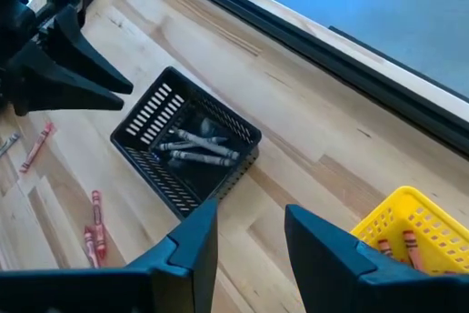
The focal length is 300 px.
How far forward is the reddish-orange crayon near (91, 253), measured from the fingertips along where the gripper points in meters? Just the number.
0.212
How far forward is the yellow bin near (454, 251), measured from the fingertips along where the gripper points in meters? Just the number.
0.086
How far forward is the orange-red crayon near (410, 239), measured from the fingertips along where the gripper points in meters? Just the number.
0.110
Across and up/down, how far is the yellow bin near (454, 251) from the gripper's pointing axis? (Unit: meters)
0.156 to the right, 0.082 down
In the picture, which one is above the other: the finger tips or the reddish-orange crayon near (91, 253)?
the finger tips
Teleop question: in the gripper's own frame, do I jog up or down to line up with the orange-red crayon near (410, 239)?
down
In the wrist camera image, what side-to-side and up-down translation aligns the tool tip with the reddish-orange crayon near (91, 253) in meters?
0.189 to the left, 0.181 down
